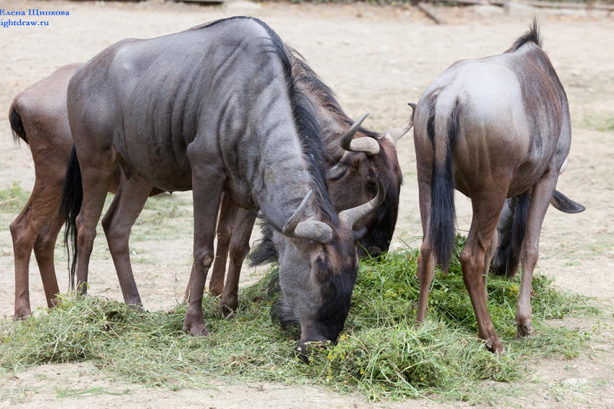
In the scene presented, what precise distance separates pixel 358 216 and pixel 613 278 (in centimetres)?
451

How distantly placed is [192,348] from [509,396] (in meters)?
2.27

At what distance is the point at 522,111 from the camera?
949cm

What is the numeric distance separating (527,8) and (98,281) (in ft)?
79.7

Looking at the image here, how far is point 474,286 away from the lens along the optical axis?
9647 mm

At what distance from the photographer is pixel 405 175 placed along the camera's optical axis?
21.9 m

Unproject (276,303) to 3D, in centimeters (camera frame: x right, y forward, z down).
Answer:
(-19, 985, 64)

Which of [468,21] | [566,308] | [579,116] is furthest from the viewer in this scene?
[468,21]

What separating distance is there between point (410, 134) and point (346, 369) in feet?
55.9

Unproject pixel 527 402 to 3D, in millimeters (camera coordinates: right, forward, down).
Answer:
(1205, 8356, 1083)

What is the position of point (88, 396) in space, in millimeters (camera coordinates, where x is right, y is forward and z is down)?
(-1153, 8076, 1016)

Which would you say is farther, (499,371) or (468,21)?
(468,21)

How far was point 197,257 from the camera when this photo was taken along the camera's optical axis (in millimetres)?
10421

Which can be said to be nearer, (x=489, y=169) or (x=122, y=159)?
(x=489, y=169)

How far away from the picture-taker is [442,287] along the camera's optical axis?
10.9m

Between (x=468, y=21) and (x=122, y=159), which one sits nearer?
(x=122, y=159)

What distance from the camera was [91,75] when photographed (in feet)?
38.2

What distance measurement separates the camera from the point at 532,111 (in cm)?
977

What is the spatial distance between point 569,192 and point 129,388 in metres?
12.8

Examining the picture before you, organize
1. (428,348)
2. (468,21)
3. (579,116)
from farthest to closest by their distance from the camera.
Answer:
(468,21), (579,116), (428,348)

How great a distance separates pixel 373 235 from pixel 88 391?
4.08 m

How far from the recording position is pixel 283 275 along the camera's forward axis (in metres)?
9.51

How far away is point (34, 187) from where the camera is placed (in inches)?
488
